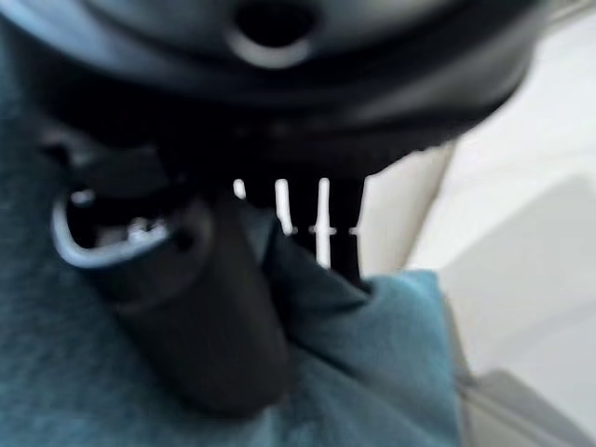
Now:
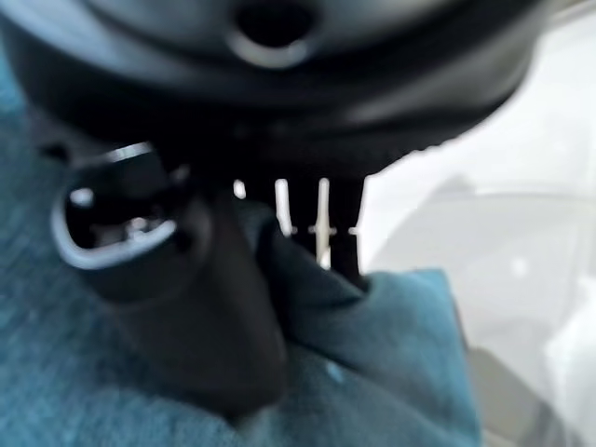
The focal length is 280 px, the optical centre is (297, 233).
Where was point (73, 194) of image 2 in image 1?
moved
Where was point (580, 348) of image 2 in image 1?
out of view
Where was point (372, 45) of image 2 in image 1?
on the gripper
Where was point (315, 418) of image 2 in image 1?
moved
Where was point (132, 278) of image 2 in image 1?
on the gripper
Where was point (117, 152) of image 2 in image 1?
moved
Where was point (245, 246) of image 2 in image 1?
on the gripper
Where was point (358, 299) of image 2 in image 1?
on the gripper
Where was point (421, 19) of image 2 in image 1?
on the gripper
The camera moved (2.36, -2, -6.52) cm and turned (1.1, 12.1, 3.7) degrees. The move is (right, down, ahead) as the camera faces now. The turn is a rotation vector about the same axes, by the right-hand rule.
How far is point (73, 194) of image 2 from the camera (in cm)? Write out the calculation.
In image 1: it moved, so can't triangulate
Depth by eye ≈ 5.5 cm
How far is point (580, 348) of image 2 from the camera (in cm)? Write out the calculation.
In image 1: out of view, so can't triangulate
Depth by eye ≈ 16.8 cm
